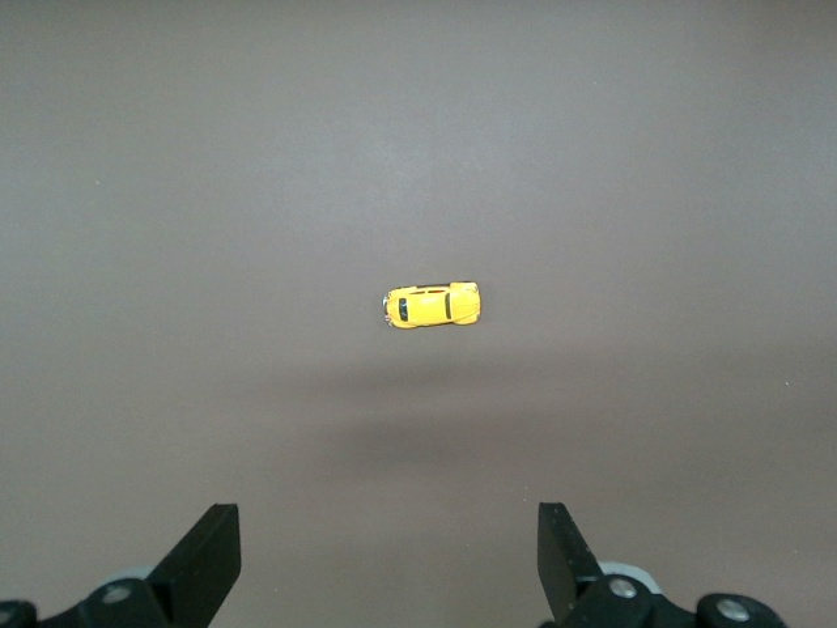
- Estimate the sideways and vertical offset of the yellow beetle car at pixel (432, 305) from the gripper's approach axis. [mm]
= 20 right and 43 up
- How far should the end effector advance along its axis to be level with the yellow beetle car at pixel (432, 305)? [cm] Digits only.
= 40
